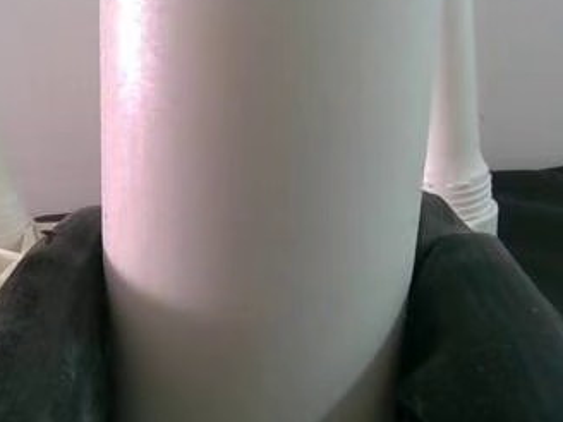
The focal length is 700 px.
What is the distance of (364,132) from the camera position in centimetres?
6.6

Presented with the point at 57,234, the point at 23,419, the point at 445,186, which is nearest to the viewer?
the point at 23,419

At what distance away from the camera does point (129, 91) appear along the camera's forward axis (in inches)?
2.67

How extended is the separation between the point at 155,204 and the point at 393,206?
0.02m

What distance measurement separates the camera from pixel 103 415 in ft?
0.24

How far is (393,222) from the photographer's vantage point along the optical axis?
7.0cm

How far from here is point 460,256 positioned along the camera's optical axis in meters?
0.08

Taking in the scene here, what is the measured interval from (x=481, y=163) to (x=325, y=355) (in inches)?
16.14

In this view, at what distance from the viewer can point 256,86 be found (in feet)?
0.21

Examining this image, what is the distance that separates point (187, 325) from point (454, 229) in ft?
0.11

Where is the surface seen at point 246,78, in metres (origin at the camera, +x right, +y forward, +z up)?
(-0.003, 0.063, 0.012)

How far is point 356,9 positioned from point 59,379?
4.2 cm

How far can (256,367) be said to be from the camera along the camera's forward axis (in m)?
0.07

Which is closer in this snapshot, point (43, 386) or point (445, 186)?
point (43, 386)

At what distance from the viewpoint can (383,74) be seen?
0.07 metres

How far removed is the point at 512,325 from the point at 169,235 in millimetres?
32

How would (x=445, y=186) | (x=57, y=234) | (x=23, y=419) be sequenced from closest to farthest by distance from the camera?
1. (x=23, y=419)
2. (x=57, y=234)
3. (x=445, y=186)

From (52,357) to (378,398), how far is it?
34 mm

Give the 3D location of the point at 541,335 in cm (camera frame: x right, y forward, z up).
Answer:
(2.3, 6.6, -1.1)

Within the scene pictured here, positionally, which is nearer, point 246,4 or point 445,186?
point 246,4

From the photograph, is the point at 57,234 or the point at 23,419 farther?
the point at 57,234

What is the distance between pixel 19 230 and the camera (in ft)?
1.73

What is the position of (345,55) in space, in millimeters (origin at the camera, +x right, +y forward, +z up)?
(6, 63, 14)
